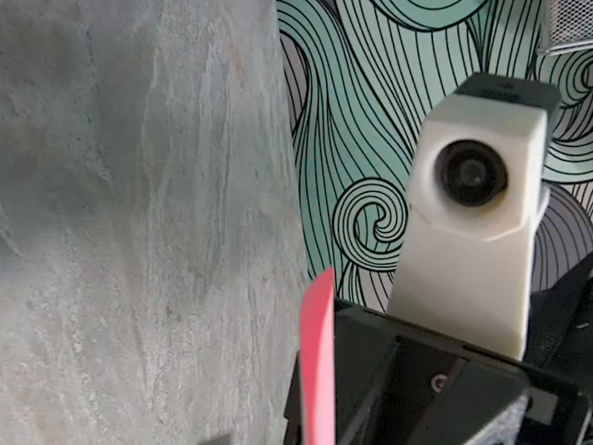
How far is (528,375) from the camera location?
7.53 inches

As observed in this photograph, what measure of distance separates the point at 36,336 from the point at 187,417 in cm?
15.0

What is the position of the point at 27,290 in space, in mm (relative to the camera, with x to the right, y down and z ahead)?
(-118, 30, 250)

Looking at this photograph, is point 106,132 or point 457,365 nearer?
point 457,365

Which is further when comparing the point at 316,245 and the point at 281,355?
the point at 316,245

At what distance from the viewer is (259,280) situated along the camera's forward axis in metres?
0.534

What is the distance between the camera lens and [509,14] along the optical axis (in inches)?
25.81

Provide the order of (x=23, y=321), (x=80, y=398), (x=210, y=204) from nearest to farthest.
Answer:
(x=23, y=321)
(x=80, y=398)
(x=210, y=204)

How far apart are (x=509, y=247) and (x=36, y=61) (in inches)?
8.80

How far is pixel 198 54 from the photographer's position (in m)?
0.448

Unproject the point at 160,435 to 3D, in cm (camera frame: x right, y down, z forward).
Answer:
(-8.4, 12.4, 33.5)

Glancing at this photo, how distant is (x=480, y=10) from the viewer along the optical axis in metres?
0.662

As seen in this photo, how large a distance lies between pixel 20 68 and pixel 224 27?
26.1cm

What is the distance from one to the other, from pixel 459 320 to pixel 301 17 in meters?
0.573

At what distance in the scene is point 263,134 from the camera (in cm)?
58.1

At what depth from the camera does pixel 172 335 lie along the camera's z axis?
1.194 feet

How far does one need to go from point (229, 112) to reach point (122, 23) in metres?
0.155

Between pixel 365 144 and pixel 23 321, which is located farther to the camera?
pixel 365 144

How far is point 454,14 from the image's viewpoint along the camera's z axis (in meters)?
0.670

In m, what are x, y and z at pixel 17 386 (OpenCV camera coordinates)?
(-0.119, 0.067, 0.237)

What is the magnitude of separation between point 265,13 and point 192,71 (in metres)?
0.205

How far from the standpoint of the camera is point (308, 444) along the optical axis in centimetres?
8.9

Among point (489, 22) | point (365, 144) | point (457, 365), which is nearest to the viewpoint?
point (457, 365)
